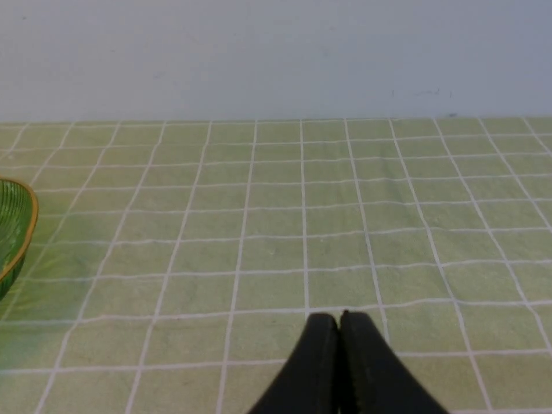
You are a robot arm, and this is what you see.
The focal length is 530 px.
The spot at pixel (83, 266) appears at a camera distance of 39.7 cm.
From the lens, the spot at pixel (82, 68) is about 57.7 cm away.
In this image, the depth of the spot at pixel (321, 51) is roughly 55.3 cm.
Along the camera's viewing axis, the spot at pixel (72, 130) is 59.5 cm out.
